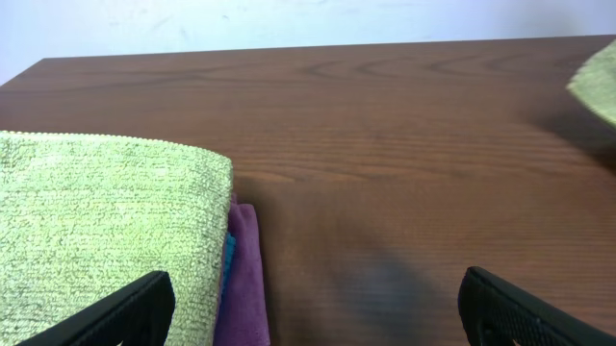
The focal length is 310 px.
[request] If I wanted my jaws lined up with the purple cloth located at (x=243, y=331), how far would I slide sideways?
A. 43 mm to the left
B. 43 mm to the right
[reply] A. 43 mm to the left
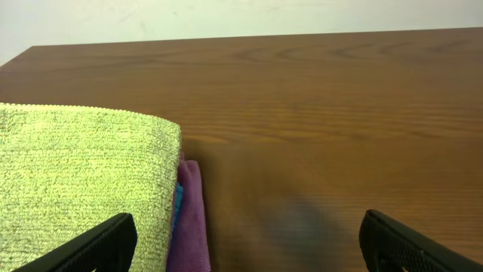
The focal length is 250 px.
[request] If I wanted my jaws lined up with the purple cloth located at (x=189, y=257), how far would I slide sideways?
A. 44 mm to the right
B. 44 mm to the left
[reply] B. 44 mm to the left
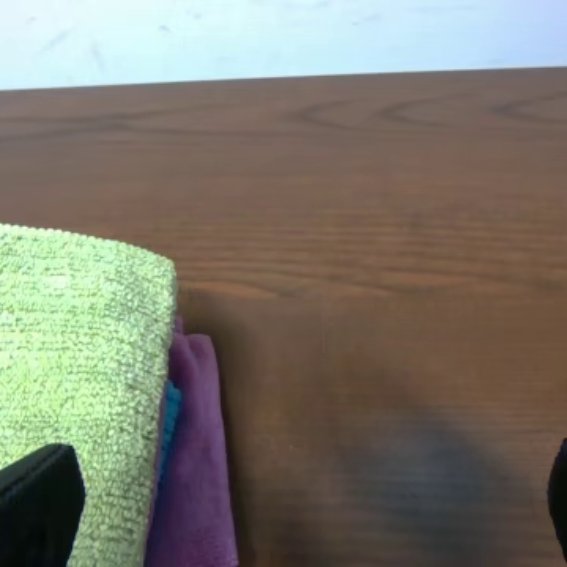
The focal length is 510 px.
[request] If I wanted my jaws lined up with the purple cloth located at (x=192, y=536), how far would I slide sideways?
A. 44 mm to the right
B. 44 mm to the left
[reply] B. 44 mm to the left
